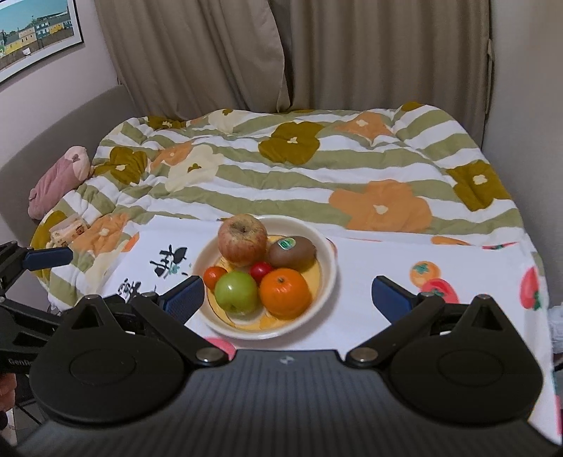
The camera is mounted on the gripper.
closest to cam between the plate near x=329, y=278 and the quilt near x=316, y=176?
The plate.
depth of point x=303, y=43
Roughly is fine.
40 inches.
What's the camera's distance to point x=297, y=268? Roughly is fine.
14 inches.
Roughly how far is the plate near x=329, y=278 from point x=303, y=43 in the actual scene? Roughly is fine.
44 inches.
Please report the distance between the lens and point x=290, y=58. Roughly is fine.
43 inches.
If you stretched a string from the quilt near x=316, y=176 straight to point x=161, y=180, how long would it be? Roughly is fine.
24 inches.
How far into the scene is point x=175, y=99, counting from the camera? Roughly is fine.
56 inches.
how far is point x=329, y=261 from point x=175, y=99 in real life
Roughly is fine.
60 inches.
